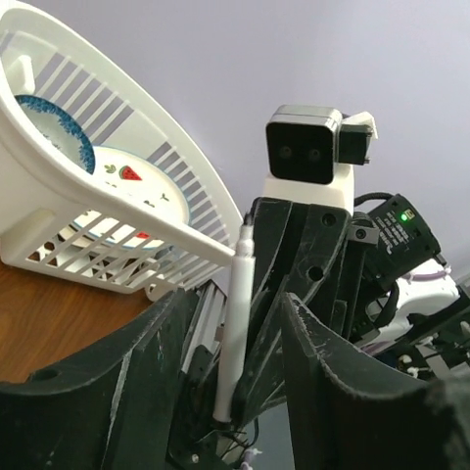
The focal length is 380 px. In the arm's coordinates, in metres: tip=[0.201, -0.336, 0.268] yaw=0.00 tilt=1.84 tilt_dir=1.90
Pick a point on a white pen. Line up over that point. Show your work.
White pen: pixel (243, 261)
Where the gripper would land: (232, 301)
Error right in the image ~ -0.009 m, ignoring height (the point only appears right of the landing spot because of the viewpoint)
Error up in the image ~ 0.001 m
Image right, in the arm's axes = (cos(yaw), sin(yaw)) = (cos(0.00), sin(0.00)) = (1.000, 0.000)
Image up, in the arm's axes = (-sin(yaw), cos(yaw)) = (0.000, 1.000)
Move = error right * image right + error up * image up = -0.009 * (1.000, 0.000) + 0.001 * (0.000, 1.000) = (-0.009, 0.001) m
Target = tip + move = (0.201, -0.336) + (-0.009, 0.001) = (0.192, -0.335) m
Length of the move = sqrt((-0.009)**2 + 0.001**2) = 0.009 m
Lined up already (within 0.02 m)? 0.009 < 0.02, so yes
